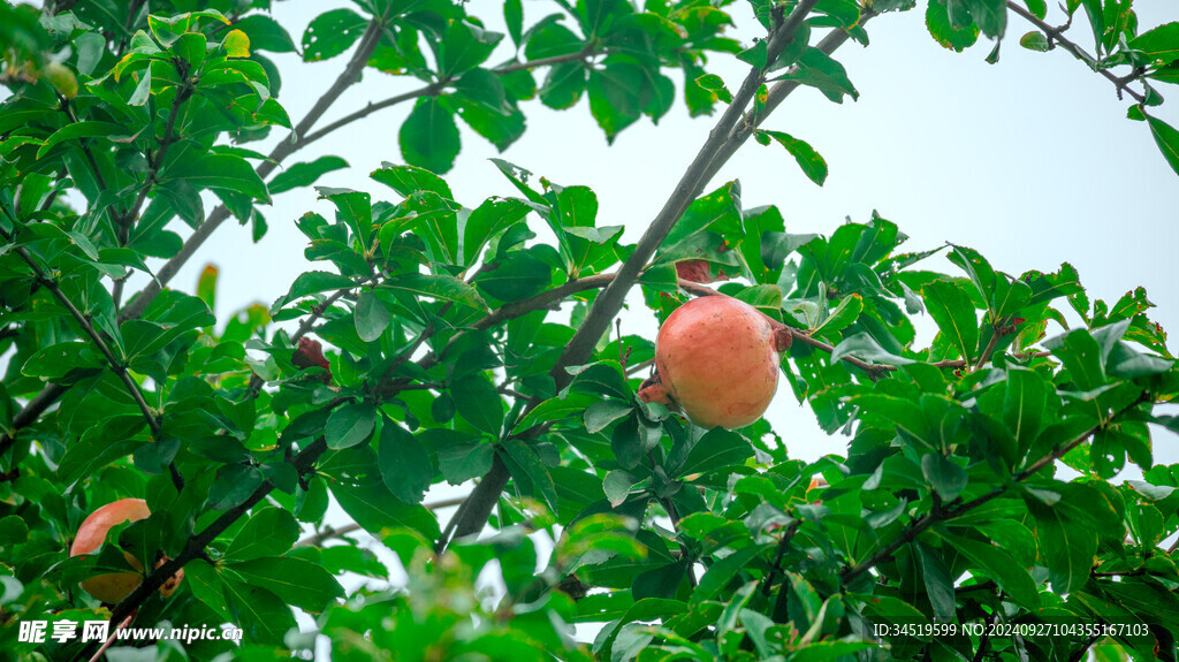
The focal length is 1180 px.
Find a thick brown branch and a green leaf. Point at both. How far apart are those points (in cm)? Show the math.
Thick brown branch: pixel (210, 537), depth ≈ 68.4 cm
Green leaf: pixel (291, 580), depth ≈ 69.7 cm
Offset across the image ≈ 5.3 cm
Depth offset = 69.7 - 68.4 = 1.3 cm
Distance = sqrt(offset across the image^2 + depth offset^2) = sqrt(5.3^2 + 1.3^2) = 5.5 cm
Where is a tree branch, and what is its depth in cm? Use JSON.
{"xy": [978, 500], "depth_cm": 56.4}
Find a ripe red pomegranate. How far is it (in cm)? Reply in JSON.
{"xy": [717, 362], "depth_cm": 64.3}
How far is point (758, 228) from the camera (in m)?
0.735
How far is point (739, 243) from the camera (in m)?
0.732
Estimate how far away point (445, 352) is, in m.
0.724
